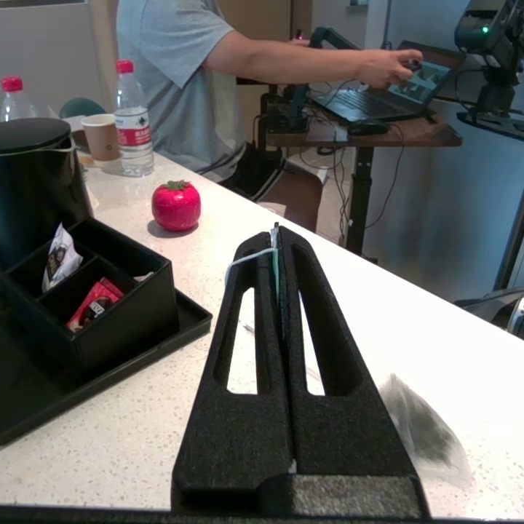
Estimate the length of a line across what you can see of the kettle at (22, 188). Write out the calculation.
Actual span ~ 15.9 cm
Opposite edges: (5, 122), (37, 247)
Apparent span = sqrt((37 - 5)**2 + (247 - 122)**2) = 129 px
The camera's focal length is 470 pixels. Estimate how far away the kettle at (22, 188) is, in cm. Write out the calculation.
Distance = focal length * actual span / apparent span = 470 * 15.9 / 129 = 57.9 cm
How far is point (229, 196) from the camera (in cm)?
83.5
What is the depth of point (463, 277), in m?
1.74
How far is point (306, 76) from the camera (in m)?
1.11
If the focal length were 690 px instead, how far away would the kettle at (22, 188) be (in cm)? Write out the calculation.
Distance = focal length * actual span / apparent span = 690 * 15.9 / 129 = 85.0 cm
